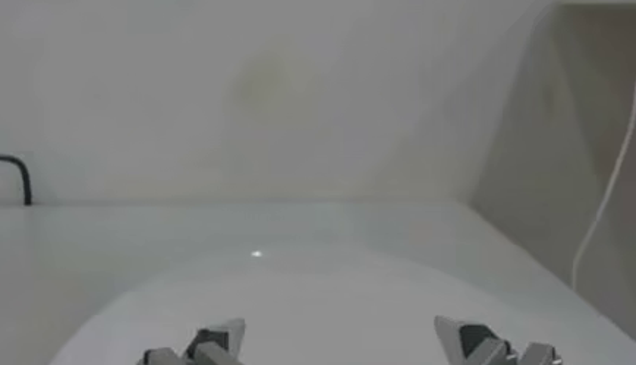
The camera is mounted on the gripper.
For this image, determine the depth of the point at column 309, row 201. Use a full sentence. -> The range from the camera to the point at column 309, row 201 is 60.8cm.
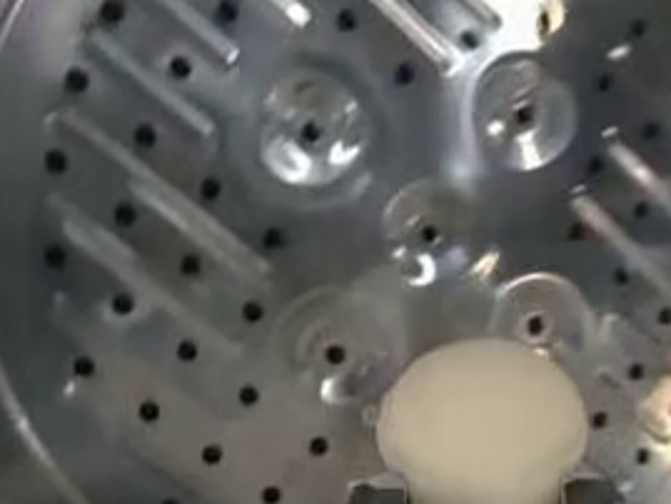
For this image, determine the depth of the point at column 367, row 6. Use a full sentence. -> The range from the camera to the point at column 367, row 6 is 26.8cm.
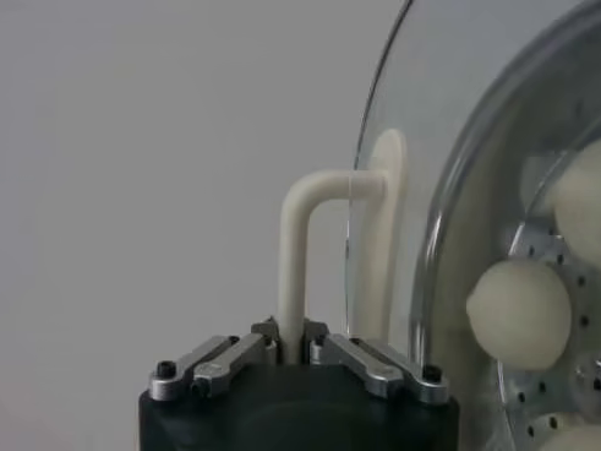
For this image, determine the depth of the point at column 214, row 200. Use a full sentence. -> The range from the camera to the point at column 214, row 200 is 49.8cm.
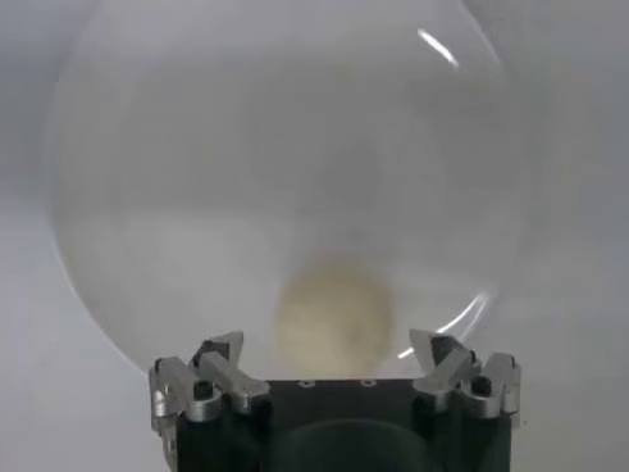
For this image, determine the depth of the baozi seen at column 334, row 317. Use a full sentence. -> The range from the camera to the baozi seen at column 334, row 317 is 30.8cm.
